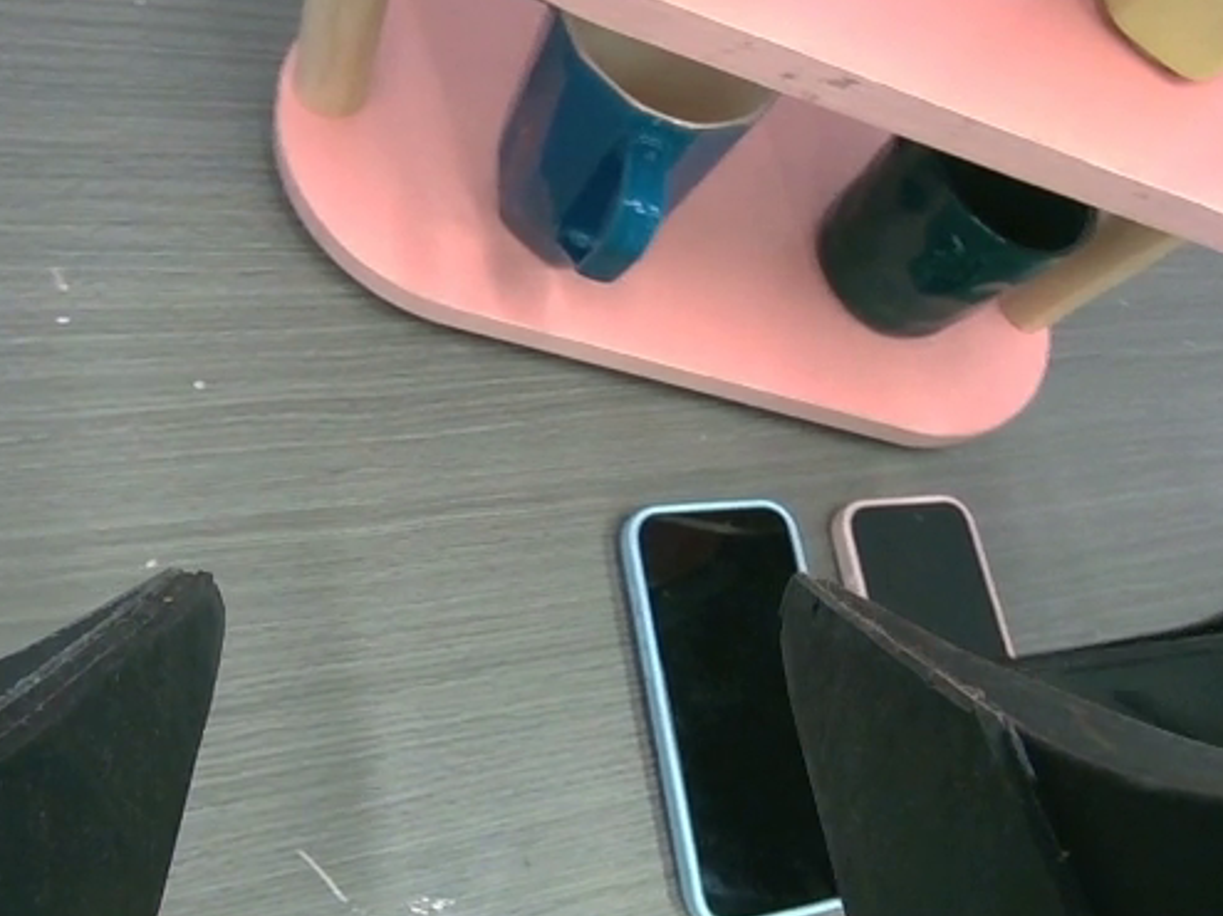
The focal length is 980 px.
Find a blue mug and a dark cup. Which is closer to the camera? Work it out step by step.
Blue mug: at (615, 127), depth: about 31.4 cm
Dark cup: at (929, 236), depth: about 39.8 cm
Compare the depths: 31.4 < 39.8
Answer: blue mug
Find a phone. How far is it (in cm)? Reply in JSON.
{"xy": [709, 565], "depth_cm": 40.5}
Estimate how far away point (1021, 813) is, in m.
0.081
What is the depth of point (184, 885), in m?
0.316
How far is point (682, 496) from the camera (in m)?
0.425
